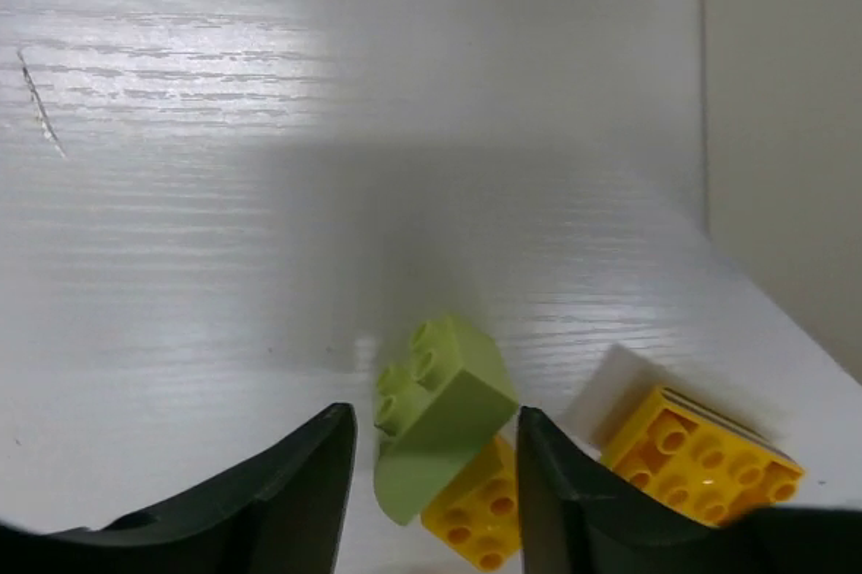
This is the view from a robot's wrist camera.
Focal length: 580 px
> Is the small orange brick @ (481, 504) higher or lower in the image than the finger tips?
The small orange brick @ (481, 504) is lower in the image.
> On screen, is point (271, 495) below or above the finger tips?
In the image, point (271, 495) is below the finger tips.
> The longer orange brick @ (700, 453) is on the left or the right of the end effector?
That's right.
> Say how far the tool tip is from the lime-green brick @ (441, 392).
About 0.8 in.
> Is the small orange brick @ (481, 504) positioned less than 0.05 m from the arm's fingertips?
Yes
